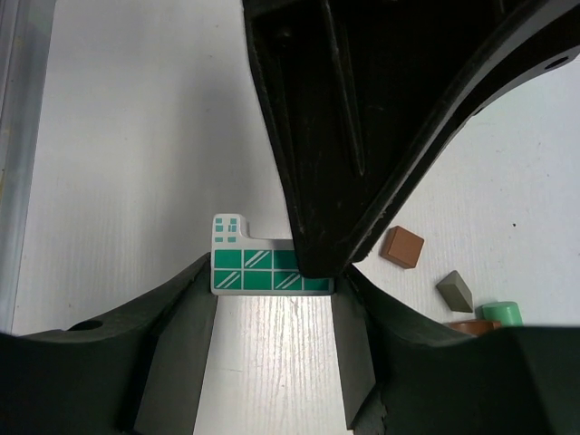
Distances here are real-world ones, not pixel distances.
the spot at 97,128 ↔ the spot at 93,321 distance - 26.1 centimeters
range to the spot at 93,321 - 8.0 centimeters
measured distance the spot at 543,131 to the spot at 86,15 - 48.4 centimeters
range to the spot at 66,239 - 26.9 centimeters
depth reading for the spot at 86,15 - 30.9 centimeters
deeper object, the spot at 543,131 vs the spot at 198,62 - the spot at 543,131
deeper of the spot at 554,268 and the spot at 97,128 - the spot at 554,268
